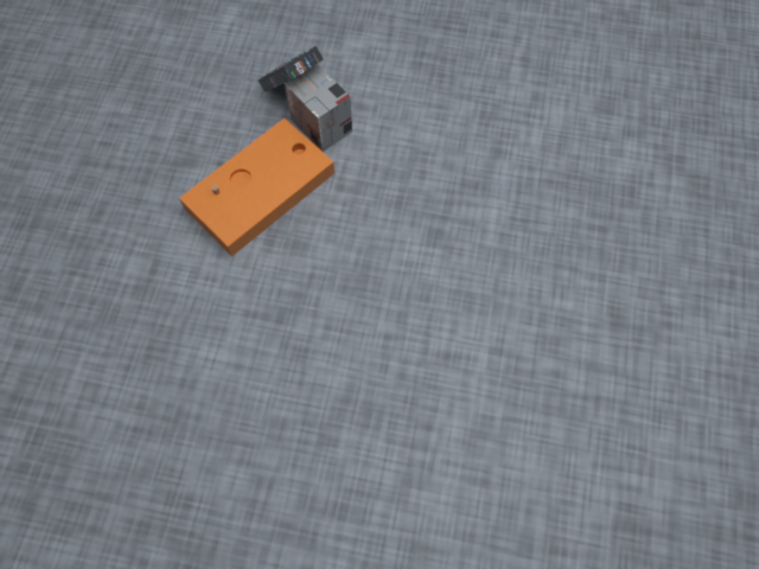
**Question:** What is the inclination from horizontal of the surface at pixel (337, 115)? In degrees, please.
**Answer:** 90

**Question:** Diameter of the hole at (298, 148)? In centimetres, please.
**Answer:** 1.4

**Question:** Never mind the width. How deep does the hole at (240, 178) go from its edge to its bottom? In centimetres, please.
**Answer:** 0.5

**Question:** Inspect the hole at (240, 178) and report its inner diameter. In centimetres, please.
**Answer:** 2.2

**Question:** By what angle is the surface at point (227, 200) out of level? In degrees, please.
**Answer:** 0

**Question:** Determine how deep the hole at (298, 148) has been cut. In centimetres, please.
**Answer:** 1.1

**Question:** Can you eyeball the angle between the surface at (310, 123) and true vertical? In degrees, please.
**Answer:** 0

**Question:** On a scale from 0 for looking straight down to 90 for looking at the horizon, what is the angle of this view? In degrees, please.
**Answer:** 24

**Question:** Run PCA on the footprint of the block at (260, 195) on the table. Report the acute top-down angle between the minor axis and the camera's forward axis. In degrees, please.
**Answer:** 44

